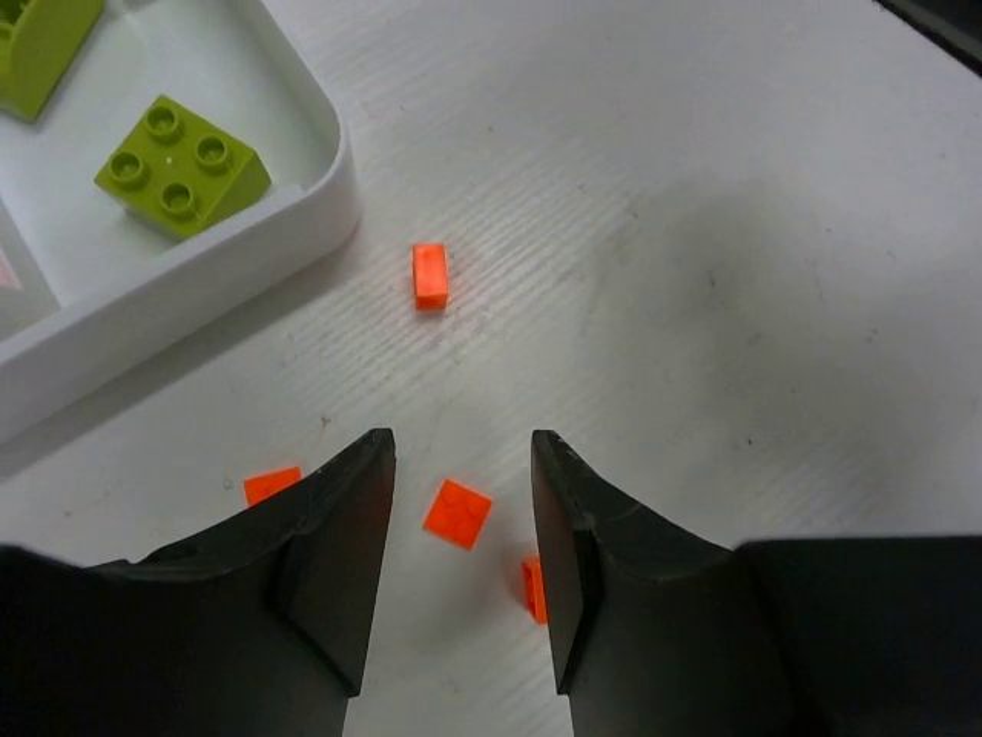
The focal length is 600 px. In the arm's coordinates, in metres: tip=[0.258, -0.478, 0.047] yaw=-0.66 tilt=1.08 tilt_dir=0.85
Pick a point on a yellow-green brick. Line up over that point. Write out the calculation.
Yellow-green brick: at (181, 161)
Where the gripper would land: (462, 451)
Offset right in the picture ≈ -0.080 m
Offset up in the picture ≈ 0.077 m
Picture right, in the arm's axes = (cos(yaw), sin(yaw)) = (cos(-0.66), sin(-0.66)) = (0.790, -0.613)
Picture up, in the arm's axes = (-sin(yaw), cos(yaw)) = (0.613, 0.790)
Move = offset right · picture right + offset up · picture up = -0.080 · (0.790, -0.613) + 0.077 · (0.613, 0.790) = (-0.016, 0.110) m
Target = tip + move = (0.258, -0.478) + (-0.016, 0.110) = (0.242, -0.368) m
Length of the move = √((-0.016)² + 0.110²) = 0.111 m
Lined up before moving (within 0.02 m)? 0.111 ≥ 0.02, so no
